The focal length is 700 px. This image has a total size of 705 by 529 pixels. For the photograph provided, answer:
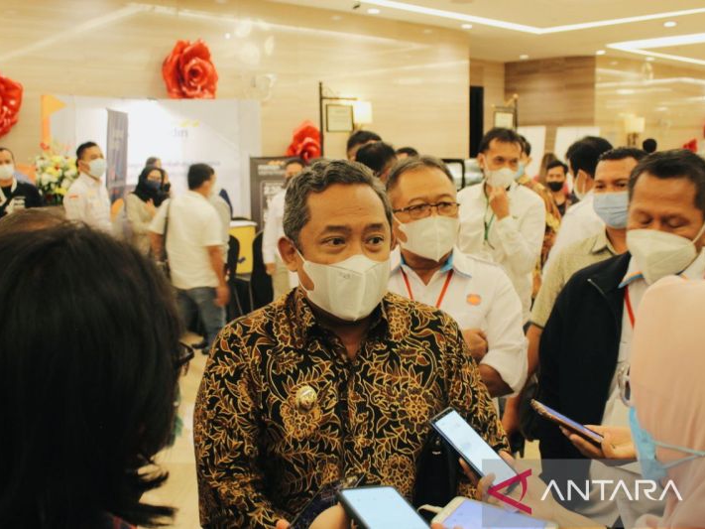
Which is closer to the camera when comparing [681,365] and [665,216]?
[681,365]

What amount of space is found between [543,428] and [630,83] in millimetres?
17446

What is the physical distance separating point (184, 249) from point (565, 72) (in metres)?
13.2

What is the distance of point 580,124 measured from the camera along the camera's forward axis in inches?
650

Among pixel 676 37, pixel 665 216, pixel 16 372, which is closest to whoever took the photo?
pixel 16 372

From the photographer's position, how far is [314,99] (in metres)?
11.1

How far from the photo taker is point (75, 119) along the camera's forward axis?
26.9 ft

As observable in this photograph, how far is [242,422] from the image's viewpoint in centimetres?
160

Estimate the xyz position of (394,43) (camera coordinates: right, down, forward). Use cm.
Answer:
(72, -380, 1211)

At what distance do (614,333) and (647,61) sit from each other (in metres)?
18.0

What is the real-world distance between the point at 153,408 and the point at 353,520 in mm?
482

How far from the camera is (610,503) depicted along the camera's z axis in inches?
61.9

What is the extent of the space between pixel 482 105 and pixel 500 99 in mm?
1143

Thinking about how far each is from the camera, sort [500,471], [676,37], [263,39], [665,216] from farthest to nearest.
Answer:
[676,37] > [263,39] > [665,216] > [500,471]

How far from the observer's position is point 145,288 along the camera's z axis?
1043 mm

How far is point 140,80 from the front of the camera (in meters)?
9.16

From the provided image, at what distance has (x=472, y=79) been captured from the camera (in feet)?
54.9

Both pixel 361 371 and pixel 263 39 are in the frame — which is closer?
pixel 361 371

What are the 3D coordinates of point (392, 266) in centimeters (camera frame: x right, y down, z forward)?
(15, 1, 274)

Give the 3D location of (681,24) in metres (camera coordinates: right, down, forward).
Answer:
(5.96, -4.35, 12.69)

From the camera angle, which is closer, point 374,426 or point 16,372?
point 16,372

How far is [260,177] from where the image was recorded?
9539 millimetres

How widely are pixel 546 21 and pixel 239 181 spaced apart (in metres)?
6.34
